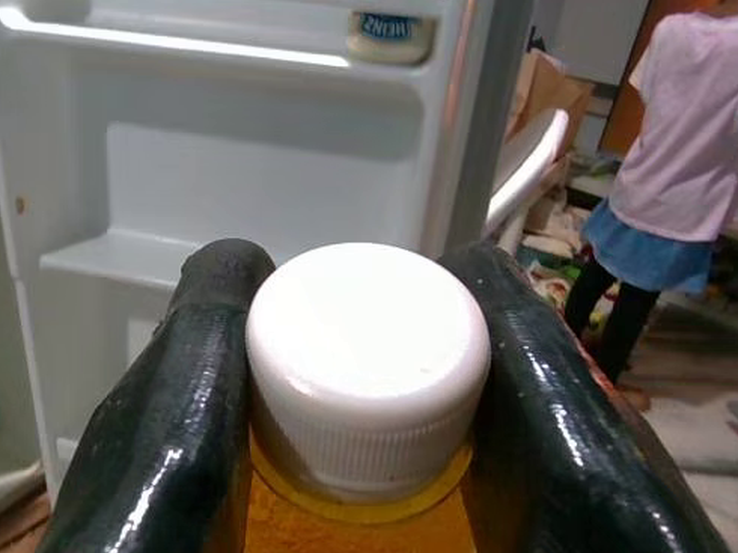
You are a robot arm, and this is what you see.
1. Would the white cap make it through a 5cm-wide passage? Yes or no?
Yes.
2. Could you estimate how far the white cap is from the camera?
6.5cm.
